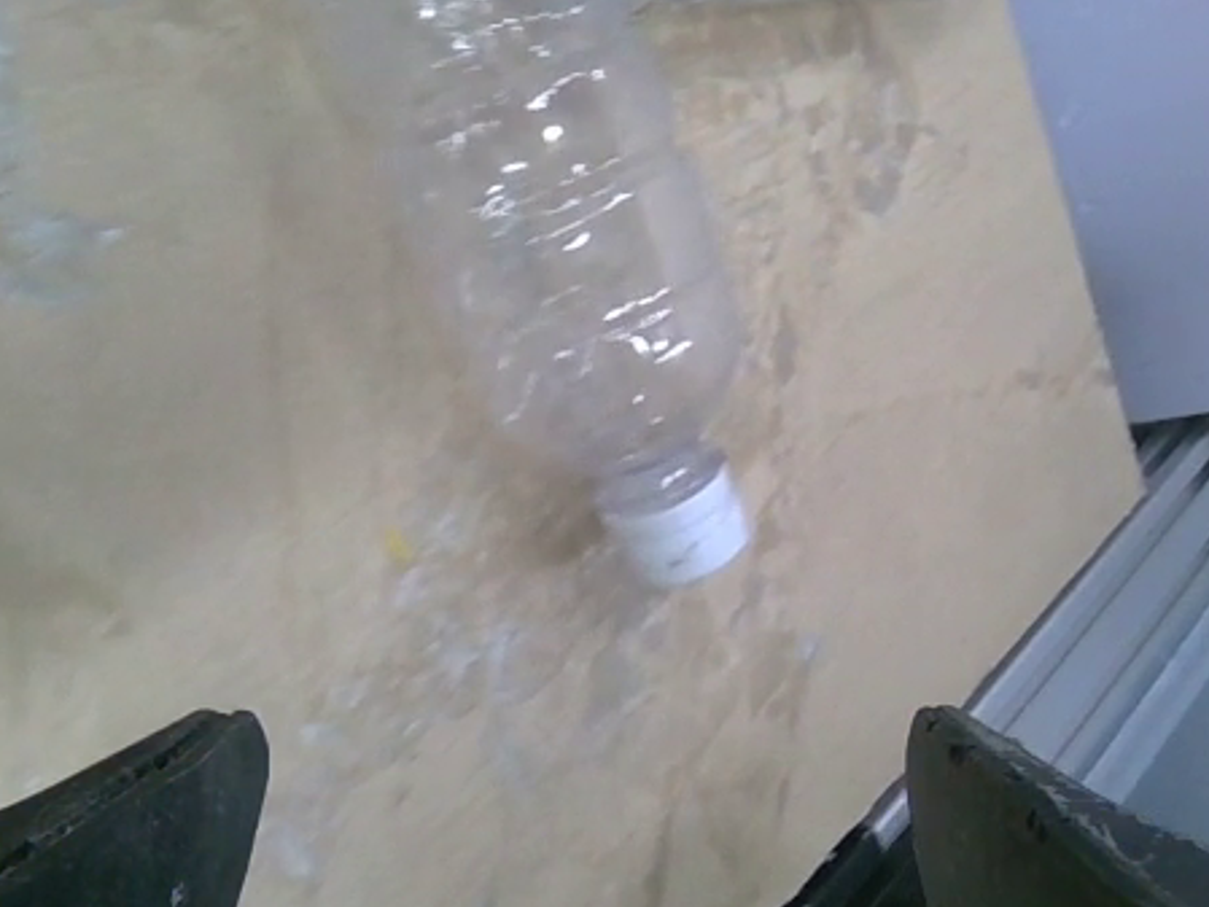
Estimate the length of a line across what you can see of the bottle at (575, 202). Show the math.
True size ~ 6.4 cm
Endpoints: (420, 255), (691, 164)
Size in pixels = sqrt((691 - 420)**2 + (255 - 164)**2) = 286 px
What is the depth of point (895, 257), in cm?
37.8
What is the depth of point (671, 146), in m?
0.251
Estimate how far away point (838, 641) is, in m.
0.362
